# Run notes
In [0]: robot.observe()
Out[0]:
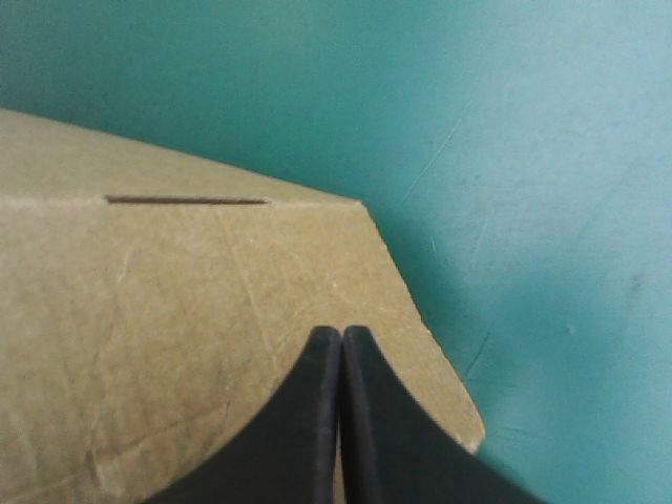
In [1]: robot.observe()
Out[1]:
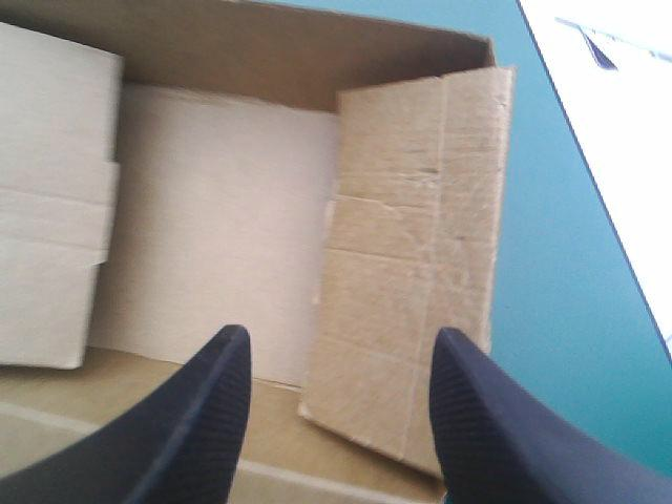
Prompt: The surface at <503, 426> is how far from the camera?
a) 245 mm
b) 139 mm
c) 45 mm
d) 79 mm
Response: d

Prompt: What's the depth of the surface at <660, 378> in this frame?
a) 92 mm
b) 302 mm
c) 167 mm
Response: b

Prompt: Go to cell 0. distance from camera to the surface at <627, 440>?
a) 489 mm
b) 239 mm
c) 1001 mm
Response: b

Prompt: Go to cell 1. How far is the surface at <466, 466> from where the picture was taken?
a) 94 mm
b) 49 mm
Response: a

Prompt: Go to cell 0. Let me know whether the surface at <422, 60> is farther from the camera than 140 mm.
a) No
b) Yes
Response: b

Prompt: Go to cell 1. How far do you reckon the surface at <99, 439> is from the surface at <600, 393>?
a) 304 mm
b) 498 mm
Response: a

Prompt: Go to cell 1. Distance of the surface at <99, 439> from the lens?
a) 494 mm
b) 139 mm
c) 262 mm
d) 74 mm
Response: d

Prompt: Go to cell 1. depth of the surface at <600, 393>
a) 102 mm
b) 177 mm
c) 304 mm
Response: c

